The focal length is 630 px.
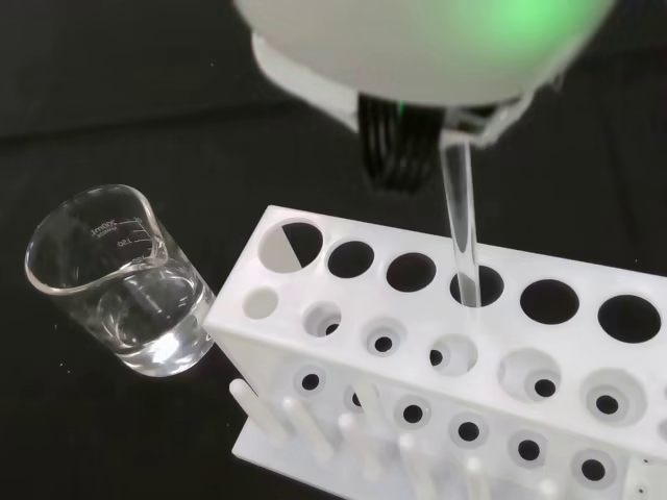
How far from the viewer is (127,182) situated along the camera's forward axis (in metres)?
0.49

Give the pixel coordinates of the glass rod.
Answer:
[460,235]

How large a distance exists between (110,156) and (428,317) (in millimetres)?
348

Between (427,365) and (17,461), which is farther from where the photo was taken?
(17,461)

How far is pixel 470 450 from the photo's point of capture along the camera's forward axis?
1.004 ft

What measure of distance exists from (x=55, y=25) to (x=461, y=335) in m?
0.58

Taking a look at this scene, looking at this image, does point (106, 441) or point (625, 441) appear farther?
point (106, 441)

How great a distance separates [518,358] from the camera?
0.25 meters

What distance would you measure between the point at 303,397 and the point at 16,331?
21.3 centimetres

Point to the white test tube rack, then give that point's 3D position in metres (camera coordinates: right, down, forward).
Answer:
(438, 365), at (0.042, 0.047, 0.261)

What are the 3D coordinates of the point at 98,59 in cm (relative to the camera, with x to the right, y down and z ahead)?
(-22.1, -17.8, 59.7)

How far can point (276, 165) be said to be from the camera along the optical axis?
1.520 feet

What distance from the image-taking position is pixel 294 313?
27.5 centimetres

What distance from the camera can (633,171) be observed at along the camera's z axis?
0.39 m

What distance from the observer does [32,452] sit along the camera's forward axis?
369 millimetres

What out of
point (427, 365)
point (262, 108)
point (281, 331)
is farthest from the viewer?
point (262, 108)

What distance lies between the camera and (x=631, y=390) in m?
0.24

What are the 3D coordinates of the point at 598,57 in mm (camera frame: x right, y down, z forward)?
(185, -137, 453)

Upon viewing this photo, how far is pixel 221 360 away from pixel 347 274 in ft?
0.40
